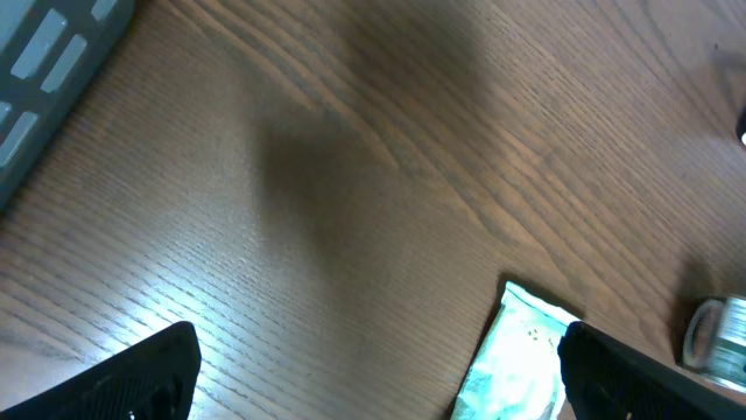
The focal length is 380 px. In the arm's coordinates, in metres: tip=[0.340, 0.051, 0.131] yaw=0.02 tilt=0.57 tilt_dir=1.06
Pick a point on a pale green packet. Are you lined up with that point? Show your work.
Pale green packet: at (514, 386)
Where the gripper would land: (303, 271)
Offset right in the picture ≈ 0.130 m
Offset up in the picture ≈ -0.074 m
Picture right, in the arm's axes = (cos(yaw), sin(yaw)) = (cos(0.02), sin(0.02)) = (1.000, 0.020)
Picture up, in the arm's axes = (-sin(yaw), cos(yaw)) = (-0.020, 1.000)
Move = offset right × picture right + offset up × picture up = 0.130 × (1.000, 0.020) + (-0.074) × (-0.020, 1.000) = (0.131, -0.071) m
New position = tip + move = (0.340, 0.051) + (0.131, -0.071) = (0.471, -0.020) m
Distance to move = √(0.131² + (-0.071)²) = 0.149 m
Lined up (within 0.02 m)? 0.149 ≥ 0.02, so no
